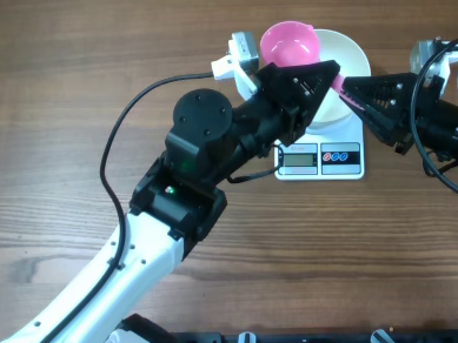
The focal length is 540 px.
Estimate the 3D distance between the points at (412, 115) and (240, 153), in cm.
18.9
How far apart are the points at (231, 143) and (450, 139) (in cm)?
24.2
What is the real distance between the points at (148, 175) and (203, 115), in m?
0.109
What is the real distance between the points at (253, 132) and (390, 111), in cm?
15.0
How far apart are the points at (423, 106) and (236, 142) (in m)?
0.221
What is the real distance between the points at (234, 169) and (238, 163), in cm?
0.9
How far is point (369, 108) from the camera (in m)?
0.600
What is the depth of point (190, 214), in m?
0.532
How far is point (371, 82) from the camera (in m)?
0.608
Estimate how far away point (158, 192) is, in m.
0.542
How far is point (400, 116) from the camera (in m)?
0.581
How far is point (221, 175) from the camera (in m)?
0.574
